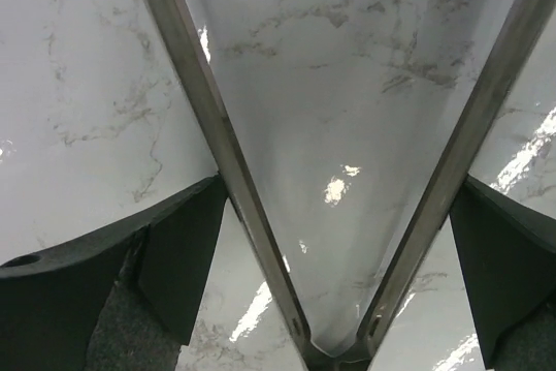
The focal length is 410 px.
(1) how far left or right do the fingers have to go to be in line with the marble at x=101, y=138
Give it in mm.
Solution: About 82 mm to the left.
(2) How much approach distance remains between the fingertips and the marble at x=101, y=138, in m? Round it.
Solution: About 0.01 m.
